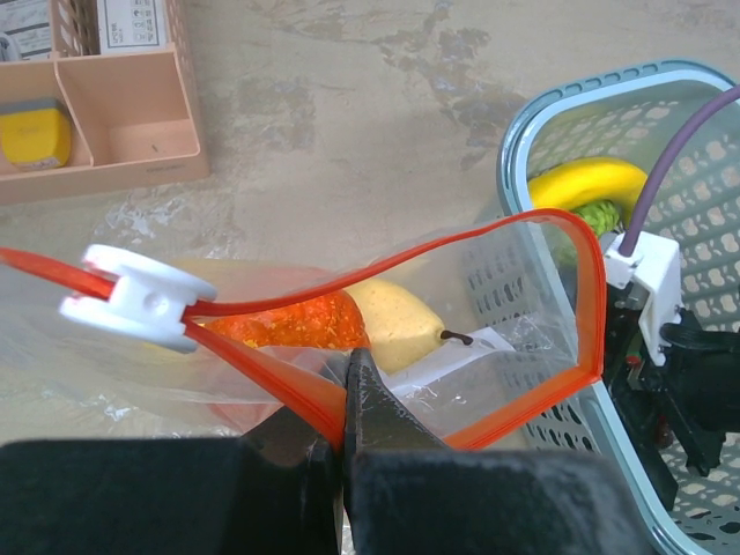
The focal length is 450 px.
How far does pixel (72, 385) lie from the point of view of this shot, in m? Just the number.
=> 0.35
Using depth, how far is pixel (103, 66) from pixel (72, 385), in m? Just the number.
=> 0.25
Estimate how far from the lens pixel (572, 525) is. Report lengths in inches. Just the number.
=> 1
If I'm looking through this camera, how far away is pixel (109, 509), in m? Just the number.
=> 0.03
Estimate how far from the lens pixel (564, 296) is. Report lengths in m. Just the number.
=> 0.25
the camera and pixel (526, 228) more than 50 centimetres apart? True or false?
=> False.
